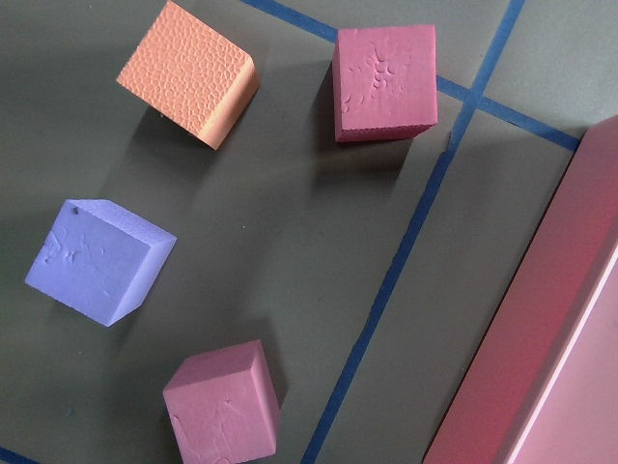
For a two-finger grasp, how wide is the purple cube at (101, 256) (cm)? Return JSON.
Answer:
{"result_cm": 7.7}
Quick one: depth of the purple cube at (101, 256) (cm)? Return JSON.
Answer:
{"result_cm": 28.1}
